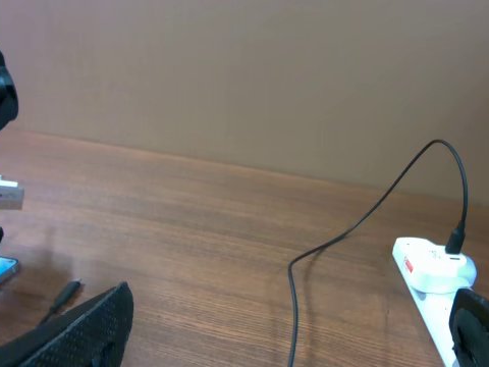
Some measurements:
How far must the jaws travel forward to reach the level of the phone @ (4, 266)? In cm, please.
19.1 centimetres.
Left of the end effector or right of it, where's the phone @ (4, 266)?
Left.
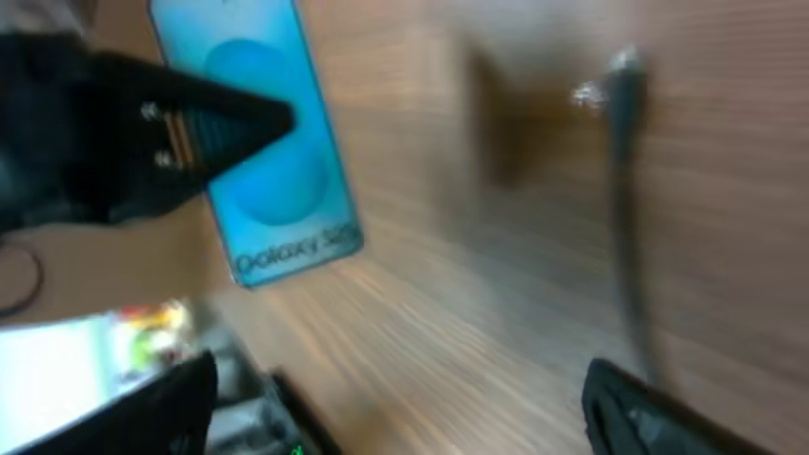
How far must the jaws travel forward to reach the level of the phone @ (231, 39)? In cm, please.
14.0 centimetres.
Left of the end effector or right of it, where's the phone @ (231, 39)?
Left.
